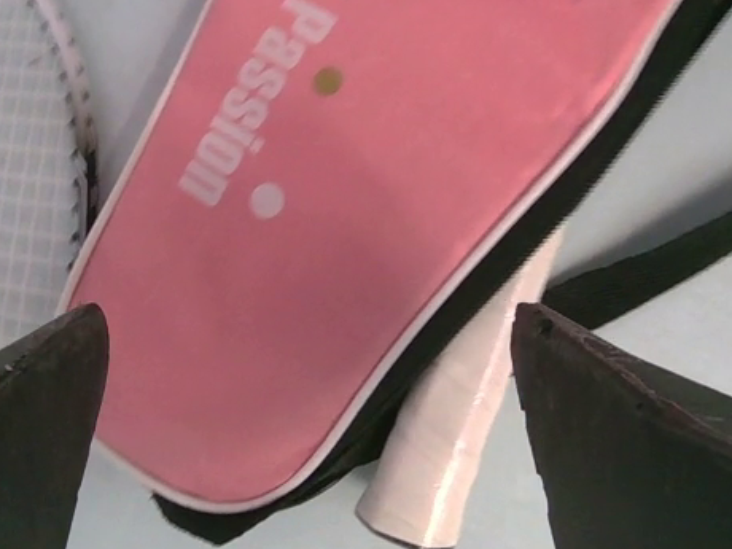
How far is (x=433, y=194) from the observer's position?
0.617 ft

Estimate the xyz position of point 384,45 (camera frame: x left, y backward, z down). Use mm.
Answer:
(-5, -193, -66)

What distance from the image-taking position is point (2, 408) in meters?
0.10

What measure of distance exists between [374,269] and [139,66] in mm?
123

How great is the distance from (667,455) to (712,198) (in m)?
0.15

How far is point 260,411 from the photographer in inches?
7.96

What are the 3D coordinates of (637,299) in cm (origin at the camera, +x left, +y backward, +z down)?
(-8.2, -21.6, 0.7)

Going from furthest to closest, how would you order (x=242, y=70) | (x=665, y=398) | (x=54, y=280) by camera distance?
1. (x=54, y=280)
2. (x=242, y=70)
3. (x=665, y=398)

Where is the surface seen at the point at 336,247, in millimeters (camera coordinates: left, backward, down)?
(9, -195, -8)

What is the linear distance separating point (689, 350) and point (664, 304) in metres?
0.01

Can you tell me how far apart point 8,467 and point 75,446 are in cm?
2.8

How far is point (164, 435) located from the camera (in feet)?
0.68

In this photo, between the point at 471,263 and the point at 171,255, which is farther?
the point at 171,255

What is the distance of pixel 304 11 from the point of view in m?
0.20

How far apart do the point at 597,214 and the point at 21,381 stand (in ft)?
0.57

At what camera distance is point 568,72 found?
18.2cm

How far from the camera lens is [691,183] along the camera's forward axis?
215 millimetres

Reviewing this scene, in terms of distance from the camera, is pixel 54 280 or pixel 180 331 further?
pixel 54 280

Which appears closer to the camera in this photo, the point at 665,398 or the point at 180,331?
the point at 665,398

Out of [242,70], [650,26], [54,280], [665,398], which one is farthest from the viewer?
[54,280]

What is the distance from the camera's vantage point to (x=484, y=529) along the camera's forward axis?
222mm

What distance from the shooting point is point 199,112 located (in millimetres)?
207

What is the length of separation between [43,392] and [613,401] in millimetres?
90
